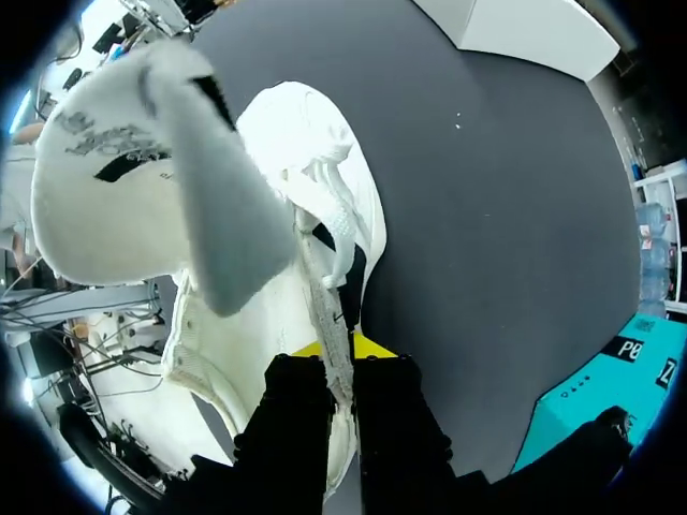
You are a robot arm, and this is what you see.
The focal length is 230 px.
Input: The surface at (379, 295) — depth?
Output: about 16.8cm
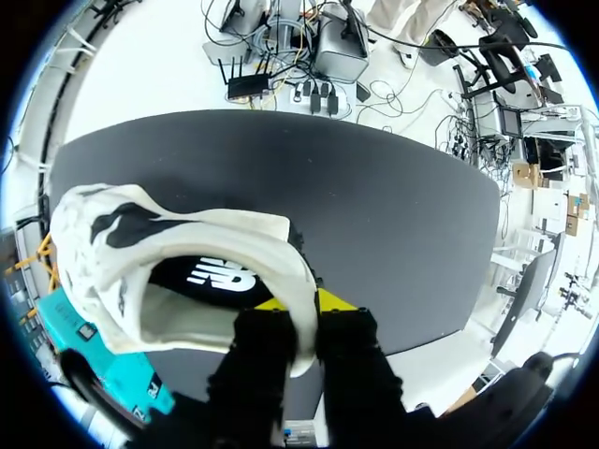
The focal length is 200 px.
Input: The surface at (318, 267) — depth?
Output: about 26.0cm
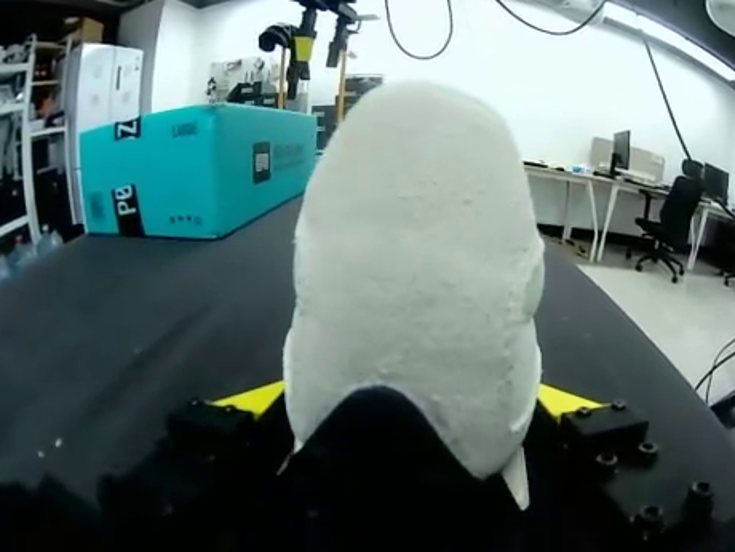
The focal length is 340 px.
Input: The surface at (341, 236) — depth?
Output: about 7.0cm
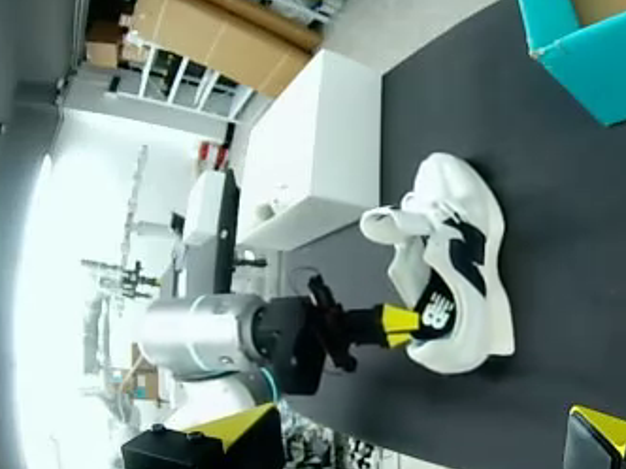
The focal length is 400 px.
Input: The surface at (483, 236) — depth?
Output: about 43.9cm
